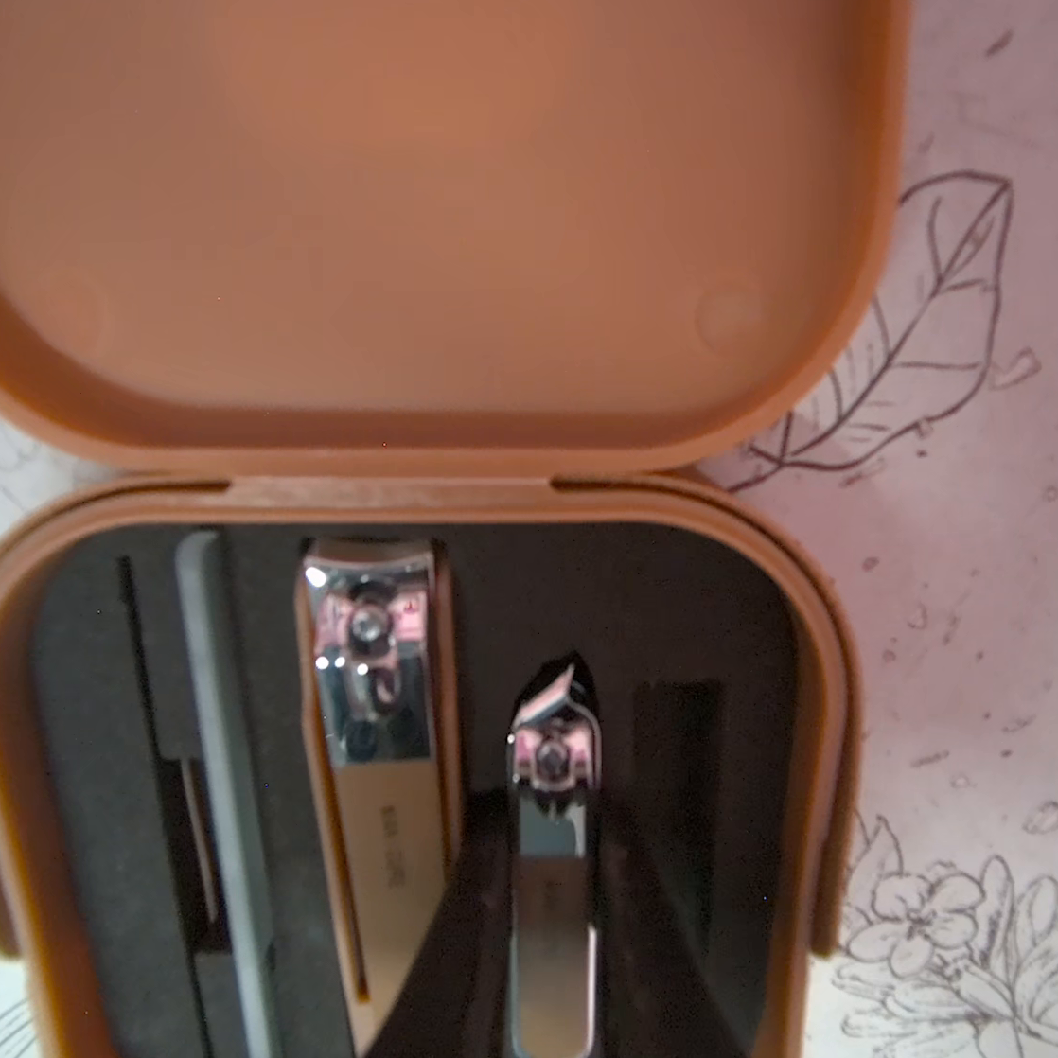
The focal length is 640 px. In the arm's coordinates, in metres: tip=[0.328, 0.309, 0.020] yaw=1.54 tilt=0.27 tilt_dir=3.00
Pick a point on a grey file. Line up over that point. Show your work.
Grey file: pixel (222, 763)
Where the gripper would land: (555, 844)
Error right in the picture ≈ -0.044 m
Error up in the picture ≈ 0.019 m
Picture right, in the arm's axes = (cos(yaw), sin(yaw)) = (cos(1.54), sin(1.54)) = (0.031, 1.000)
Picture up, in the arm's axes = (-sin(yaw), cos(yaw)) = (-1.000, 0.031)
Move = error right × picture right + error up × picture up = -0.044 × (0.031, 1.000) + 0.019 × (-1.000, 0.031) = (-0.020, -0.043) m
New position = tip + move = (0.328, 0.309) + (-0.020, -0.043) = (0.308, 0.266) m
Distance to move = √((-0.020)² + (-0.043)²) = 0.047 m
Lined up to begin with (within 0.02 m)? 0.047 ≥ 0.02, so no
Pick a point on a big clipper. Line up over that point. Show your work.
Big clipper: pixel (379, 704)
Where the gripper would land: (555, 844)
Error right in the picture ≈ -0.023 m
Error up in the picture ≈ 0.027 m
Picture right, in the arm's axes = (cos(yaw), sin(yaw)) = (cos(1.54), sin(1.54)) = (0.031, 1.000)
Picture up, in the arm's axes = (-sin(yaw), cos(yaw)) = (-1.000, 0.031)
Move = error right × picture right + error up × picture up = -0.023 × (0.031, 1.000) + 0.027 × (-1.000, 0.031) = (-0.028, -0.022) m
New position = tip + move = (0.328, 0.309) + (-0.028, -0.022) = (0.300, 0.287) m
Distance to move = √((-0.028)² + (-0.022)²) = 0.036 m
Lined up to begin with (within 0.02 m)? 0.036 ≥ 0.02, so no
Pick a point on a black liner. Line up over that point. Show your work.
Black liner: pixel (99, 714)
Where the gripper would land: (555, 844)
Error right in the picture ≈ -0.060 m
Error up in the picture ≈ 0.025 m
Picture right, in the arm's axes = (cos(yaw), sin(yaw)) = (cos(1.54), sin(1.54)) = (0.031, 1.000)
Picture up, in the arm's axes = (-sin(yaw), cos(yaw)) = (-1.000, 0.031)
Move = error right × picture right + error up × picture up = -0.060 × (0.031, 1.000) + 0.025 × (-1.000, 0.031) = (-0.027, -0.059) m
New position = tip + move = (0.328, 0.309) + (-0.027, -0.059) = (0.301, 0.250) m
Distance to move = √((-0.027)² + (-0.059)²) = 0.065 m
Lined up to begin with (within 0.02 m)? 0.065 ≥ 0.02, so no
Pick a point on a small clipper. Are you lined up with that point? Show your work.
Small clipper: pixel (547, 763)
Where the gripper would land: (555, 844)
Error right in the picture ≈ -0.002 m
Error up in the picture ≈ 0.019 m
Picture right, in the arm's axes = (cos(yaw), sin(yaw)) = (cos(1.54), sin(1.54)) = (0.031, 1.000)
Picture up, in the arm's axes = (-sin(yaw), cos(yaw)) = (-1.000, 0.031)
Move = error right × picture right + error up × picture up = -0.002 × (0.031, 1.000) + 0.019 × (-1.000, 0.031) = (-0.019, -0.001) m
New position = tip + move = (0.328, 0.309) + (-0.019, -0.001) = (0.309, 0.308) m
Distance to move = √((-0.019)² + (-0.001)²) = 0.019 m
Lined up (within 0.02 m)? 0.019 < 0.02, so yes
